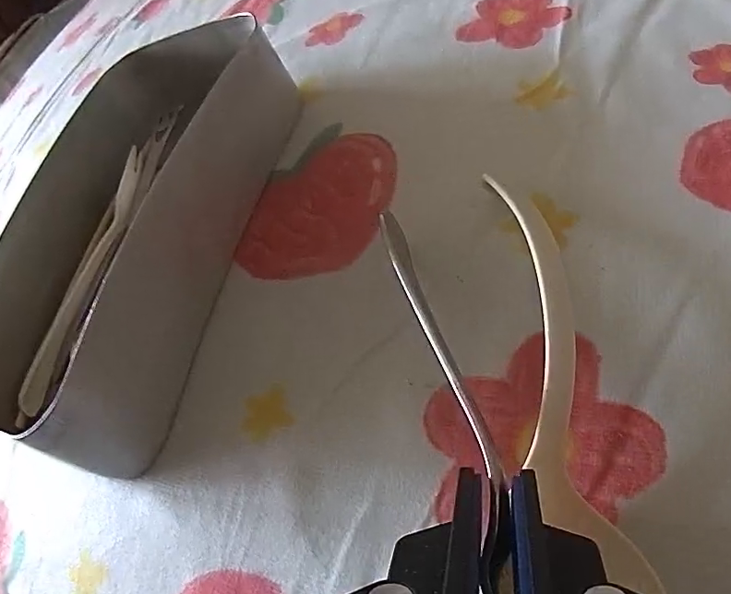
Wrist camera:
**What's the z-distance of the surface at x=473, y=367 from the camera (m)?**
0.170 m

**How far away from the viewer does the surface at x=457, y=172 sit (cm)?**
21.4 cm

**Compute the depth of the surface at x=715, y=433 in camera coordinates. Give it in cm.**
13.0 cm

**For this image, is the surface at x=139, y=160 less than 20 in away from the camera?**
yes

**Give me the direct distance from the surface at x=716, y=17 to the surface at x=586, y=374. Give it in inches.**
7.7 in

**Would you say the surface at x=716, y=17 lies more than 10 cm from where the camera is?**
yes

